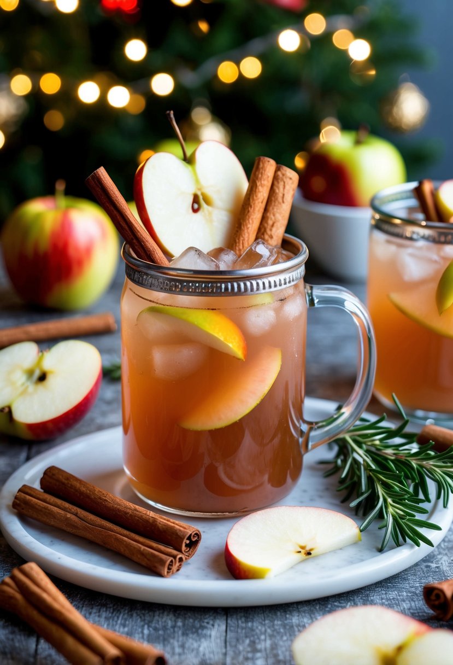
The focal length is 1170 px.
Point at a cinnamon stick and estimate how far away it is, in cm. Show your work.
Location: (96, 530)
Edges: (15, 495), (180, 567)
Size in pixels = √((180 - 15)² + (567 - 495)²) = 180 px
Physical size ≈ 7.8 cm
Distance from the camera = focal length · physical size / size in pixels = 1170 · 7.8 / 180 = 50.7 cm
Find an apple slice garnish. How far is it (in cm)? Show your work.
Location: (284, 538)
Edges: (224, 554), (354, 523)
Size in pixels = √((354 - 224)² + (554 - 523)²) = 134 px
Physical size ≈ 5.7 cm
Distance from the camera = focal length · physical size / size in pixels = 1170 · 5.7 / 134 = 49.8 cm
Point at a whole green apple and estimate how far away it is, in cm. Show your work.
Location: (351, 169)
Edges: (299, 184), (402, 157)
Size in pixels = √((402 - 299)² + (184 - 157)²) = 106 px
Physical size ≈ 8.0 cm
Distance from the camera = focal length · physical size / size in pixels = 1170 · 8.0 / 106 = 88.3 cm
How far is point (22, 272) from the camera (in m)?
0.812
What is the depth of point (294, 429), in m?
0.541
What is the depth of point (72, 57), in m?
1.054
